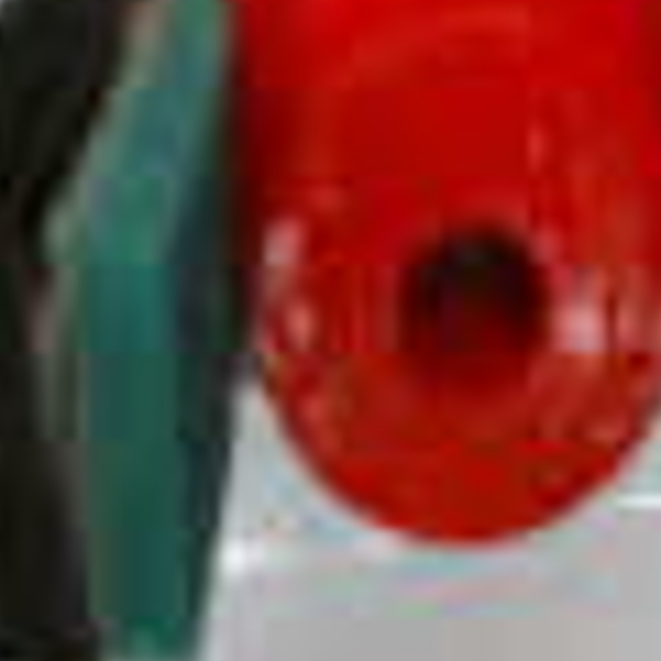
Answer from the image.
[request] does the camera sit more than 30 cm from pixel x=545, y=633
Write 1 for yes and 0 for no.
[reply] 1
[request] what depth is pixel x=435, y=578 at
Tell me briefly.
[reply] It's roughly 36.7 cm from the lens.
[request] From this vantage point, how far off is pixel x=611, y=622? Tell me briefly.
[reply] I'd estimate 36.8 cm.
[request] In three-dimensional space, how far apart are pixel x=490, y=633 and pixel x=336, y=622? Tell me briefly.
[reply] Roughly 7.3 cm.
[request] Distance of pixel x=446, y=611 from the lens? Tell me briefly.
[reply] It's about 37.2 cm away.
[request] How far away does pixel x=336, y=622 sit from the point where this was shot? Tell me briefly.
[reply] The depth is 37.6 cm.
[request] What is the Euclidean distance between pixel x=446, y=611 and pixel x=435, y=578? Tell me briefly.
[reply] approx 2.0 cm
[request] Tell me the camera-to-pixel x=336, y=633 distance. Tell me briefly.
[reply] Roughly 37.8 cm.
